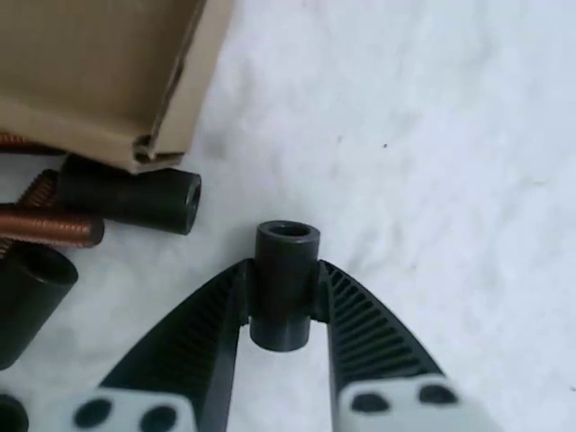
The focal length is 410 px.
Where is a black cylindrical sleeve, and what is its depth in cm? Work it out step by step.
Pixel: (286, 247)
Edges: (279, 351), (290, 221)
Size in pixels = √((290 − 279)² + (351 − 221)²) = 130 px
Real size ≈ 3.8 cm
Distance from the camera = focal length × real size ÷ size in pixels = 410 × 3.8 ÷ 130 = 12.0 cm
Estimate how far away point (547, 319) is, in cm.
13.7
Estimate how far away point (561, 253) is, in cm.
13.4
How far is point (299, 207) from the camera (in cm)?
12.8
